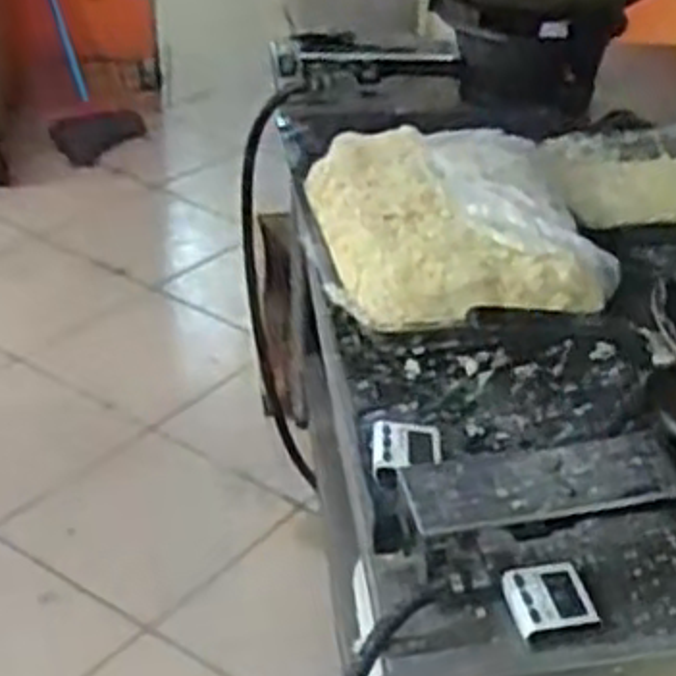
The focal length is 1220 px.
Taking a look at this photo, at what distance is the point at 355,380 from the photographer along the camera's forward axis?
132.2 centimetres

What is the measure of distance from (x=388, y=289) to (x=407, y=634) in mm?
492

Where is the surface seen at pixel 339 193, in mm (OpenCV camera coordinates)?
(4, -173, 1474)

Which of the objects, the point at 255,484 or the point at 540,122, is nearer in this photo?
the point at 540,122

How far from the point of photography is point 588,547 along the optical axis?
1.07 metres

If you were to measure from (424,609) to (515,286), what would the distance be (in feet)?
1.51

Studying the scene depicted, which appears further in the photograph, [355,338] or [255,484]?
[255,484]

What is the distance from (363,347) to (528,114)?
0.71 meters

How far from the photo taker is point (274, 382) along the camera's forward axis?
2614 mm

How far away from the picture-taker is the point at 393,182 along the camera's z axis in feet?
4.72

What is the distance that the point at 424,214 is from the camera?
1.37 m

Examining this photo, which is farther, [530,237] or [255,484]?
[255,484]

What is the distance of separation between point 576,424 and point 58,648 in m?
1.17

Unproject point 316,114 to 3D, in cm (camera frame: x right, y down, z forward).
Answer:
(-3.1, -36.2, 200.7)

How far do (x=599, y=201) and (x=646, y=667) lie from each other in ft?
3.04

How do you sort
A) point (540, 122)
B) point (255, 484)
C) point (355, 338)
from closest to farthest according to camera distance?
1. point (355, 338)
2. point (540, 122)
3. point (255, 484)

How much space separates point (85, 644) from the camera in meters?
2.04

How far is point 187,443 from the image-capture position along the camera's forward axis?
2474mm

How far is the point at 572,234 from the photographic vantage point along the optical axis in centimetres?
136.0

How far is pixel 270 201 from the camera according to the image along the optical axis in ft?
8.84

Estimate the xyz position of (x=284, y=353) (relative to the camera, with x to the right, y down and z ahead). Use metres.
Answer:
(-0.107, 0.032, 2.547)

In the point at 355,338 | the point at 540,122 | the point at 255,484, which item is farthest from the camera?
the point at 255,484

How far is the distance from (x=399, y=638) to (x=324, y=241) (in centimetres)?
61.5
